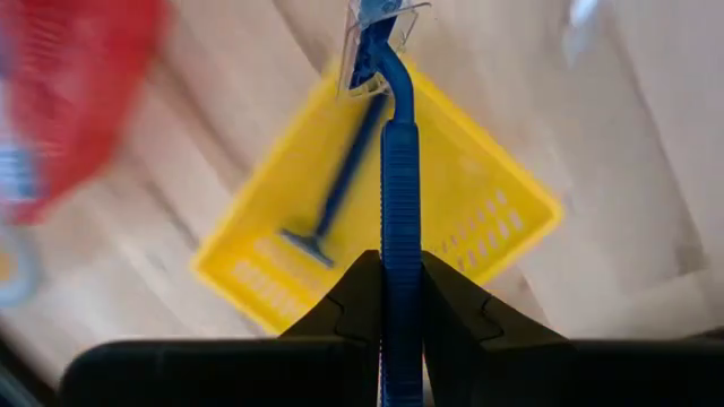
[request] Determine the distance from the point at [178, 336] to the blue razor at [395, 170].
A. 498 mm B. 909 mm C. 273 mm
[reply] C.
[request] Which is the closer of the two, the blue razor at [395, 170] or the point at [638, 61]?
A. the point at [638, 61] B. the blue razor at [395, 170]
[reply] B.
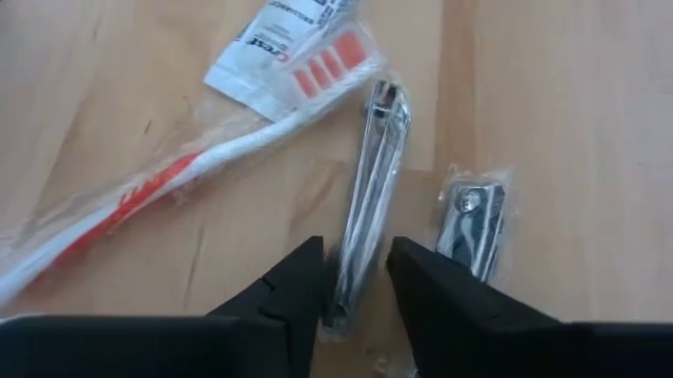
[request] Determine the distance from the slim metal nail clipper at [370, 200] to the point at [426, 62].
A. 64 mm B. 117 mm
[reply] A.
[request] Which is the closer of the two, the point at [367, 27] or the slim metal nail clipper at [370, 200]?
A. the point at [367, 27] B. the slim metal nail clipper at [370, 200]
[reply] B.
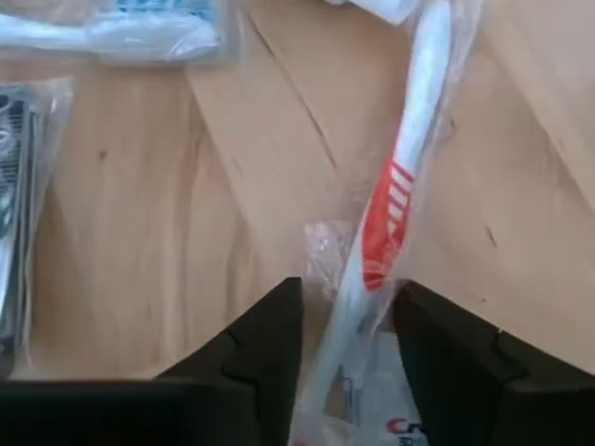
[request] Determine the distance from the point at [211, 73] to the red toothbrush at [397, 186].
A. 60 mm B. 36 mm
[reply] A.
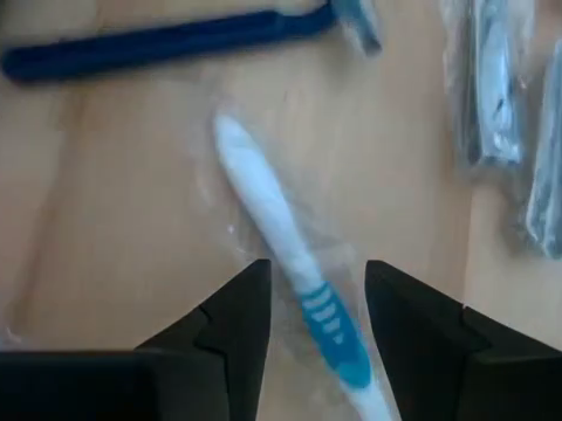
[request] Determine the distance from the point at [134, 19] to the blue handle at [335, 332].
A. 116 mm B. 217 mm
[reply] A.
